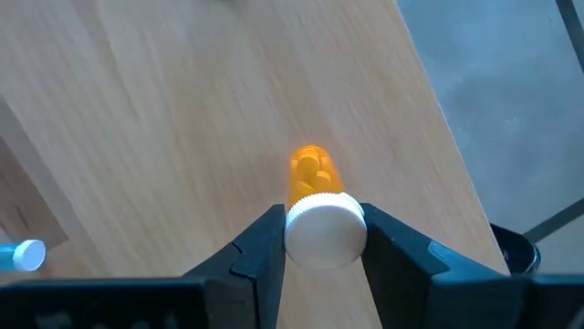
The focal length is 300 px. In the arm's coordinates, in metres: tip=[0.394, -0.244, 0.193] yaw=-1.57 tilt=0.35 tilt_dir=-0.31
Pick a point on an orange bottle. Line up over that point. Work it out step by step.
Orange bottle: at (310, 174)
Where the gripper would land: (326, 215)
Gap right in the picture ≈ -0.004 m
Gap up in the picture ≈ 0.014 m
Picture right, in the arm's axes = (cos(yaw), sin(yaw)) = (cos(-1.57), sin(-1.57)) = (0.001, -1.000)
Picture up, in the arm's axes = (-sin(yaw), cos(yaw)) = (1.000, 0.001)
Move = gap right * picture right + gap up * picture up = -0.004 * (0.001, -1.000) + 0.014 * (1.000, 0.001) = (0.014, 0.004) m
Goal = tip + move = (0.394, -0.244) + (0.014, 0.004) = (0.408, -0.240) m
Length of the move = sqrt(0.014^2 + 0.004^2) = 0.015 m
Lined up to begin with (within 0.02 m)? 0.015 < 0.02, so yes
